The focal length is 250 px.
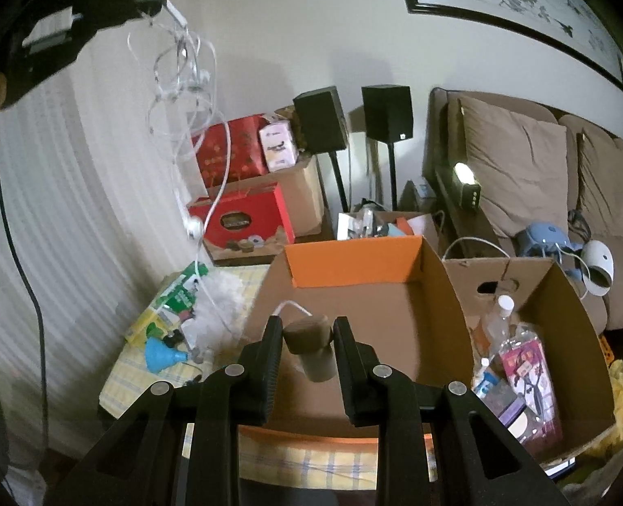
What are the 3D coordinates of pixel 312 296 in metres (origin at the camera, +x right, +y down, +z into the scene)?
(0.002, 0.077, 0.440)

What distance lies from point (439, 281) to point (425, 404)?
0.298 m

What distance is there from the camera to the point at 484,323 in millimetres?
307

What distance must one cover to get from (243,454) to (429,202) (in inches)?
37.64

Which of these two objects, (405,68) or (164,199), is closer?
(164,199)

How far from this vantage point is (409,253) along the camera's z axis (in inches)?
15.21

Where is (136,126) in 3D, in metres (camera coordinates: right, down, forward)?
(-0.458, -0.336, 0.477)

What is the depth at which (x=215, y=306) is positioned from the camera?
37.1 cm

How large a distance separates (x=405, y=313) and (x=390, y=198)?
0.928 m

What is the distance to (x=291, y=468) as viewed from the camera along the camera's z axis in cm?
21.0

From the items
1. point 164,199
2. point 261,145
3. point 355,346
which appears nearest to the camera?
point 355,346

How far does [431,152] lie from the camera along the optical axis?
38.27 inches

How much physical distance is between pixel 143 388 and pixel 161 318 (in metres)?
0.145

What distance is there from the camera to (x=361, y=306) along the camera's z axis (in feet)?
1.308

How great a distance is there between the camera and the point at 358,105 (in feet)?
3.120

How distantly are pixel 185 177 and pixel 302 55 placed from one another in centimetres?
72.3

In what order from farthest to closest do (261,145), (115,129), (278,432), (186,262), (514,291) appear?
(261,145), (186,262), (115,129), (514,291), (278,432)

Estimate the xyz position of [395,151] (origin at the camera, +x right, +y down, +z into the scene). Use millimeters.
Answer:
(389, -471, 1045)

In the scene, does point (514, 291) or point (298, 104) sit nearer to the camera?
point (514, 291)

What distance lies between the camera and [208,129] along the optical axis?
70.8 centimetres

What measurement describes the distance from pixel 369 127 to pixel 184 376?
989 mm

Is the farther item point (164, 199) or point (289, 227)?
point (289, 227)

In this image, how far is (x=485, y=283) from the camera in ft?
1.222
